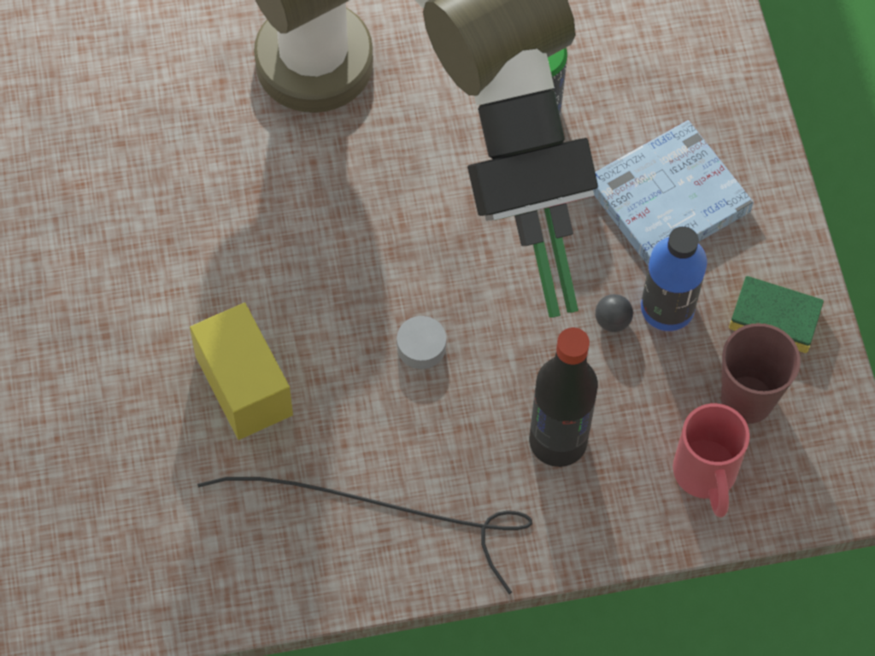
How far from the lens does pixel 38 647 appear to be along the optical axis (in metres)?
2.130

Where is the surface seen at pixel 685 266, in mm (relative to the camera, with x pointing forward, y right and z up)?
(2181, 247, 61)

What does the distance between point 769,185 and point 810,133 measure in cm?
87.1

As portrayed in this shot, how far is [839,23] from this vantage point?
329.1 centimetres

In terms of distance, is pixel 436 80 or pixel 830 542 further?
pixel 436 80

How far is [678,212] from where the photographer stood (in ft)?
7.625

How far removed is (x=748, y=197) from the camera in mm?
2333

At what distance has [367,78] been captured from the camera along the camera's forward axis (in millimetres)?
2400

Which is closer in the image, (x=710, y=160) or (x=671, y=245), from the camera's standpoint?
(x=671, y=245)

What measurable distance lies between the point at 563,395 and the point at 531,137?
0.248 metres

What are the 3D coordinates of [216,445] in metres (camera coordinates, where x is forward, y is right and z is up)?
(2.225, -0.224, -0.119)

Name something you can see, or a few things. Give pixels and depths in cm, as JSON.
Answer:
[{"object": "bottle", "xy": [564, 402], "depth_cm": 208.6}]

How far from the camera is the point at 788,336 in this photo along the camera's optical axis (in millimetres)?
2175

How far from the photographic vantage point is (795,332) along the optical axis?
2261 millimetres

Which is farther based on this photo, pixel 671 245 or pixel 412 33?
pixel 412 33

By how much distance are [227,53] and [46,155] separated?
9.11 inches

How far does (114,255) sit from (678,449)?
24.81 inches

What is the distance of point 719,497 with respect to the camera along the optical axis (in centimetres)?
213.2
